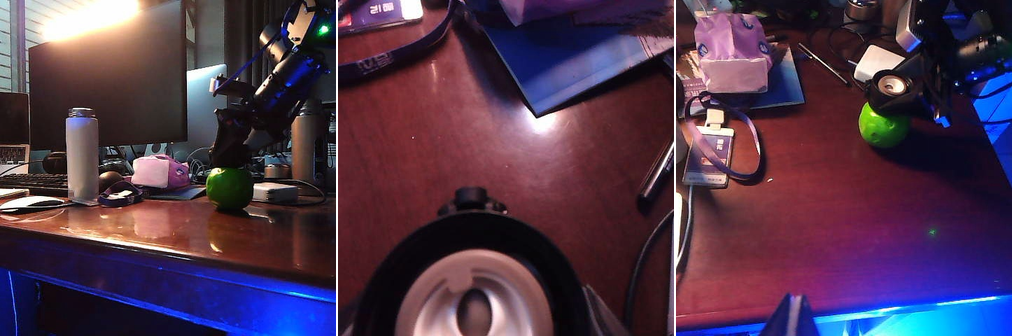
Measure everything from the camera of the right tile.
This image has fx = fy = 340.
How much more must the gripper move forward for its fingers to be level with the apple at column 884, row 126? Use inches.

Still 15.9 inches.

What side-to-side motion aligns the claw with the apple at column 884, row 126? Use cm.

For the apple at column 884, row 126: 9.0 centimeters right.

